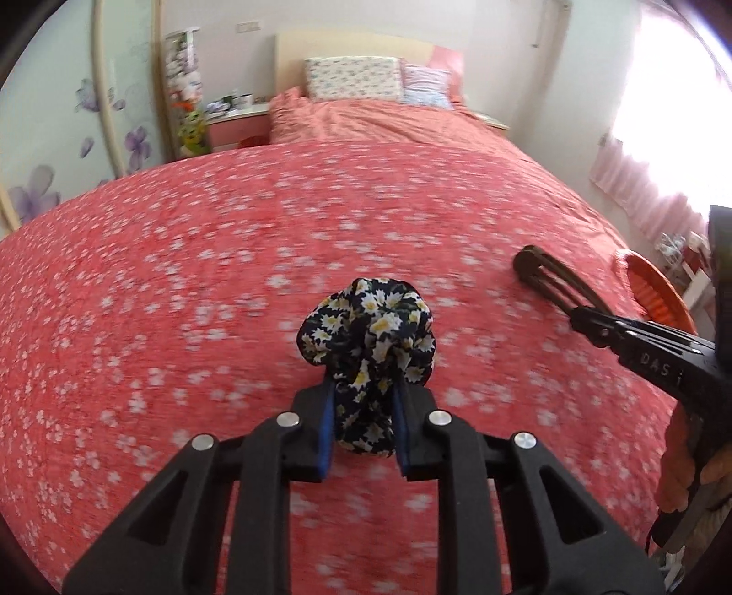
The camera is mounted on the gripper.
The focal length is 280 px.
> Pixel <372, 339> closer than 20 centimetres to the lens?
a: Yes
b: No
a
> What is the distance between the camera and pixel <395, 346>?
a: 5.6 centimetres
b: 3.1 centimetres
c: 10.1 centimetres
c
> Let me know the depth of pixel <516, 135>.
a: 171.6 centimetres
b: 242.7 centimetres
c: 343.5 centimetres
d: 486.0 centimetres
b
